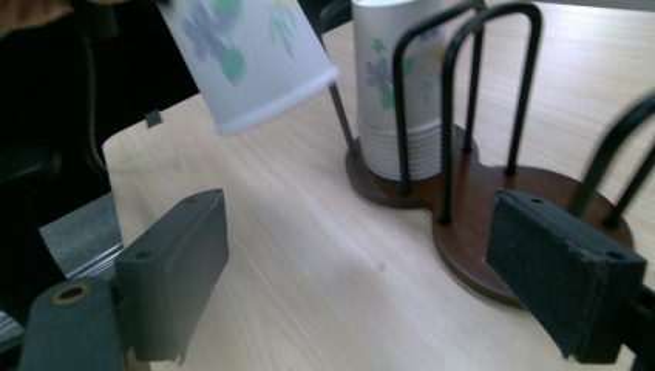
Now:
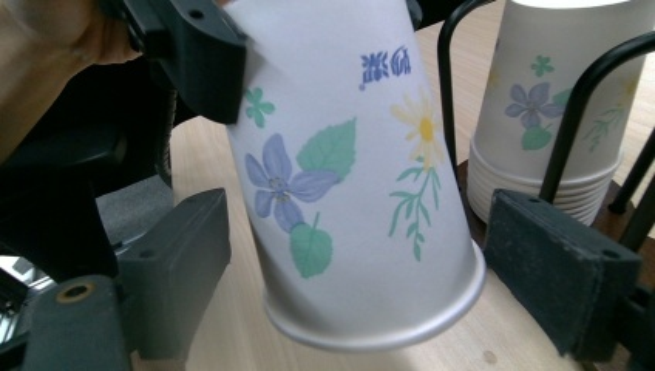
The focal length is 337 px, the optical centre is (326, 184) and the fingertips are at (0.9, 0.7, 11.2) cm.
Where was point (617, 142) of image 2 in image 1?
[444, 97]
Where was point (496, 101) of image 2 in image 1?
[360, 76]
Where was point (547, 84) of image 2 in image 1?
[385, 59]
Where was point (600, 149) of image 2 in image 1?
[432, 102]
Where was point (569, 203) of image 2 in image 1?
[423, 146]
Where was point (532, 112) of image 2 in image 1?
[381, 80]
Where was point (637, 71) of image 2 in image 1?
[439, 45]
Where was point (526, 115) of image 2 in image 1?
[378, 83]
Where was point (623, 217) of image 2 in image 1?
[471, 156]
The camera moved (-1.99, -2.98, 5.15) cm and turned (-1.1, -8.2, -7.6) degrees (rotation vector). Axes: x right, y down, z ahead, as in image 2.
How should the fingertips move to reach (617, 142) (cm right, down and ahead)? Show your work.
Same point in image 1: (444, 97)
Lens distortion: small
Corrected for the turn = (444, 97) rotated by (1.1, 8.2, 7.6) degrees = (514, 105)
Disparity in x = 514 - 617 = -103 px
Pixels from centre = 514 - 326 = 188 px
Depth = (focal length · move right - pixels from centre · move ahead) / disparity = (337 · (-1.99) - 188 · 5.15) / (-103) = (-670.63 - 968.2) / (-103) = -1638.83 / (-103) = 15.9 cm
Right of the camera ≈ 13.9 cm
Down from the camera ≈ -2.0 cm
From the fingertips = (right, down, depth) - fingertips = (13.9, -2.0, 15.9) - (0.9, 0.7, 11.2) = (13.0, -2.7, 4.7) cm
If I closed now, would that point be between the fingertips? no
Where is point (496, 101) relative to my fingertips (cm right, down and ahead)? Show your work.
Same point in image 1: (360, 76)
Lens distortion: small
Corrected for the turn = (360, 76) rotated by (1.1, 8.2, 7.6) degrees = (425, 75)
Disparity in x = 425 - 496 = -71 px
Pixels from centre = 425 - 326 = 99 px
Depth = (focal length · move right - pixels from centre · move ahead) / disparity = (337 · (-1.99) - 99 · 5.15) / (-71) = (-670.63 - 509.85) / (-71) = -1180.48 / (-71) = 16.6 cm
Right of the camera = (x - centre x) · depth / focal length = (496 - 326) · 16.6 / 337 = 8.4 cm
Down from the camera = (y - centre y) · depth / focal length = (101 - 184) · 16.6 / 337 = -4.1 cm
From the fingertips = (right, down, depth) - fingertips = (8.4, -4.1, 16.6) - (0.9, 0.7, 11.2) = (7.5, -4.8, 5.4) cm
If I closed now, would that point be between the fingertips? no
